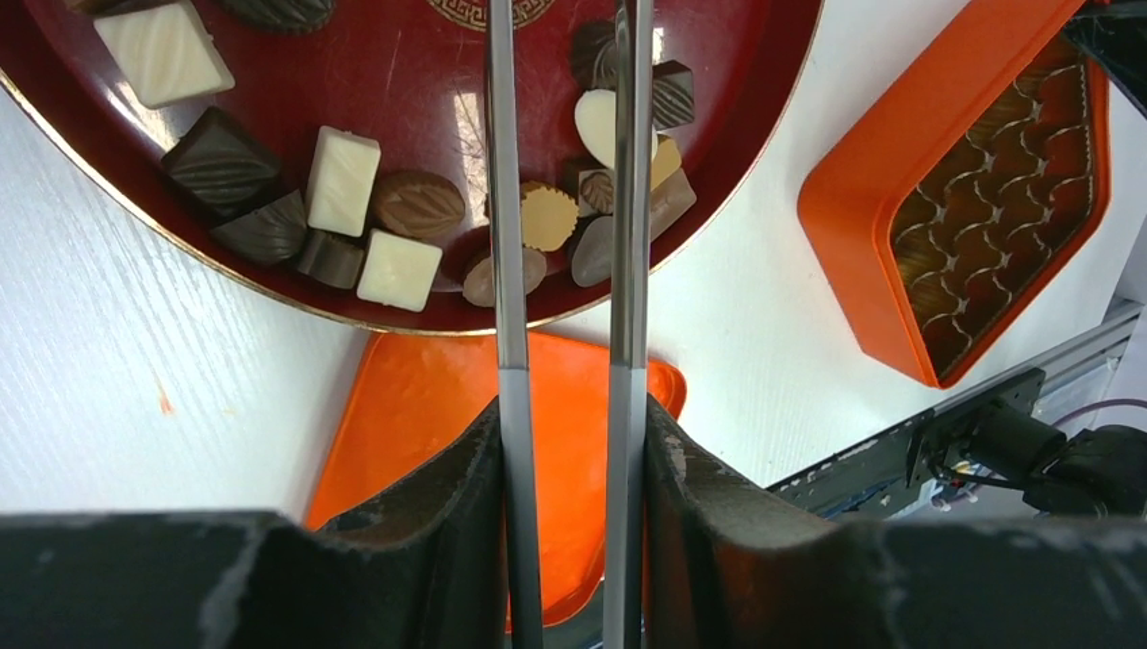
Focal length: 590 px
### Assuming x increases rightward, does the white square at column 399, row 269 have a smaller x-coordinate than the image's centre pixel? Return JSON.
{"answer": "yes"}

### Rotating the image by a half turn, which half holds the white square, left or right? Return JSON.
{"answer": "right"}

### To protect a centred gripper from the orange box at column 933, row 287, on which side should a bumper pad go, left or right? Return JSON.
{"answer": "right"}

